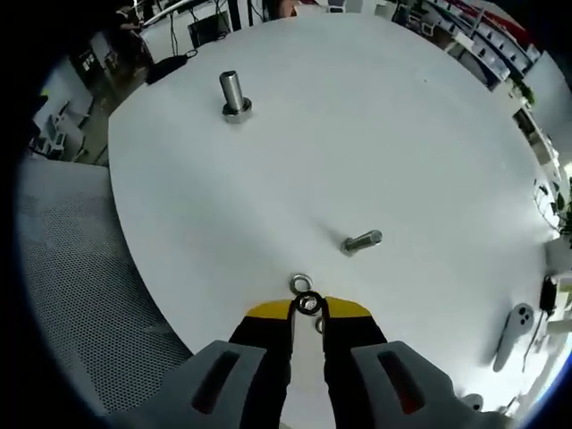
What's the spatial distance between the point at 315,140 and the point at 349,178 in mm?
56
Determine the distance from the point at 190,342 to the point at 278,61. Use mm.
412
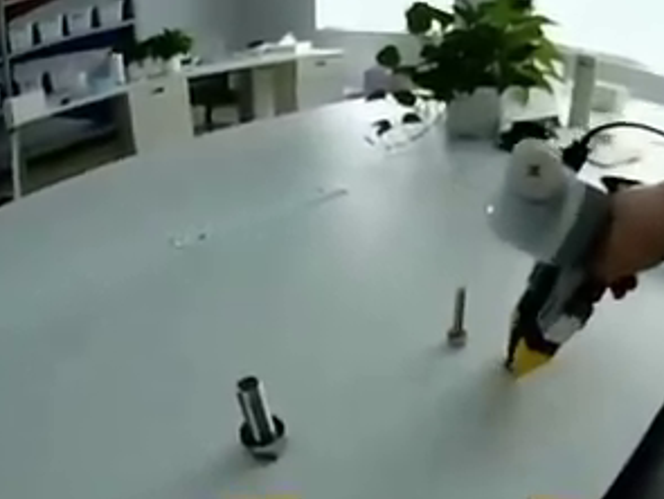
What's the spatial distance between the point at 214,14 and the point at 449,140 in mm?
5687
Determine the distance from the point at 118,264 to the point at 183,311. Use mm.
182
